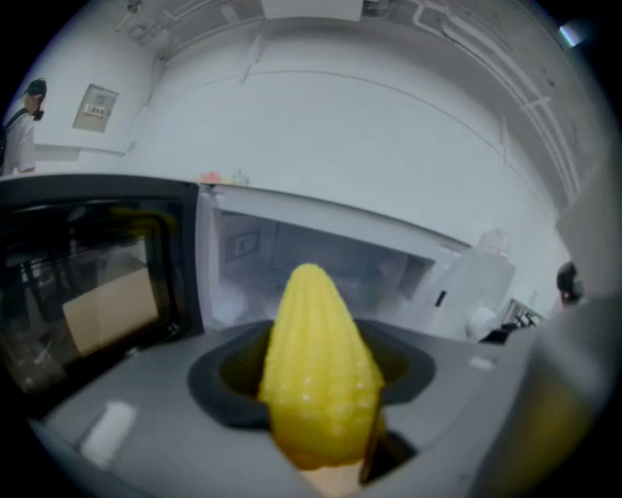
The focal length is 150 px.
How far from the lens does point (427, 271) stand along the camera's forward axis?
148mm

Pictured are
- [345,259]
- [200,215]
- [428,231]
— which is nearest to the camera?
[428,231]

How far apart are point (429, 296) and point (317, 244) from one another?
0.994 feet

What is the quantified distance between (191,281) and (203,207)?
10.3 cm

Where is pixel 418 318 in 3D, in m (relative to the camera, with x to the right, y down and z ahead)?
(0.138, 0.090, 0.155)

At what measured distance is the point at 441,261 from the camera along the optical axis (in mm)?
136

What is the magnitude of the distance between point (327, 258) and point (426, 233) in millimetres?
297

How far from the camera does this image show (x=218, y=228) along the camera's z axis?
0.578ft

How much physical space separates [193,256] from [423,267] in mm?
296

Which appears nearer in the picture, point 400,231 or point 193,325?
point 400,231

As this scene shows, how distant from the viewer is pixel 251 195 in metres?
0.151

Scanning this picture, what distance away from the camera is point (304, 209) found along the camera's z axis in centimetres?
14.7

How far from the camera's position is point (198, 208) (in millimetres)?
154

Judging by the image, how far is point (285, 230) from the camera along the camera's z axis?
0.417 metres

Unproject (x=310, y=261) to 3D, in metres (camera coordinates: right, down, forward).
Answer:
(-0.004, 0.035, 0.427)

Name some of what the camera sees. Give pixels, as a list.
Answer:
- corn (321, 371)

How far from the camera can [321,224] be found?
0.148 meters
